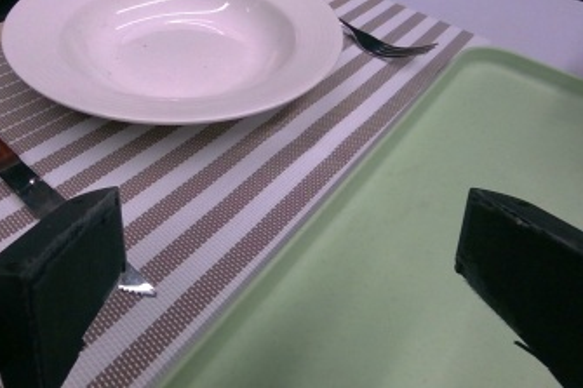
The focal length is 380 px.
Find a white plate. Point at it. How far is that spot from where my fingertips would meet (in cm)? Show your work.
Where the fingertips would meet: at (289, 204), depth ≈ 11.4 cm
White plate: at (145, 46), depth ≈ 26.8 cm
Forward = object depth − fingertip depth = 26.8 − 11.4 = 15.4 cm
Right of the fingertips ≈ -9.0 cm
Down from the fingertips ≈ -10.3 cm
Distance = √(forward² + right² + down²) = √(15.4² + (-9.0)² + (-10.3)²) = 20.6 cm
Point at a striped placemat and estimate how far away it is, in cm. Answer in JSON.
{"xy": [223, 183], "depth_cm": 20.3}
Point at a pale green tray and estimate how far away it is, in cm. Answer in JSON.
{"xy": [359, 314], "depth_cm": 16.0}
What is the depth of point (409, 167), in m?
0.217
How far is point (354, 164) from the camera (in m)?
0.210
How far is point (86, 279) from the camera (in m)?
0.073
